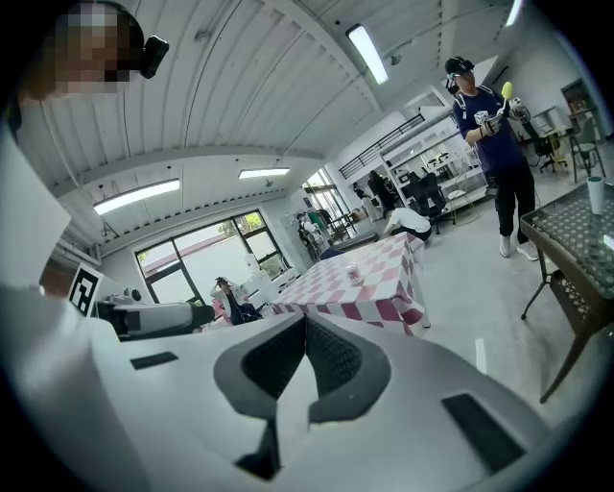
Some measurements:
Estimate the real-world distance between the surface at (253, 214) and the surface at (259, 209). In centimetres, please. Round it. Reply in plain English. 24 centimetres
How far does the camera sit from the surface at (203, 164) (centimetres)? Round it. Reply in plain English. Roughly 192 centimetres from the viewpoint.
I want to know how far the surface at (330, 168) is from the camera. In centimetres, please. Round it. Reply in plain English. Close to 728 centimetres.
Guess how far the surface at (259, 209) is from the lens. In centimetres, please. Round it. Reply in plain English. Approximately 442 centimetres.
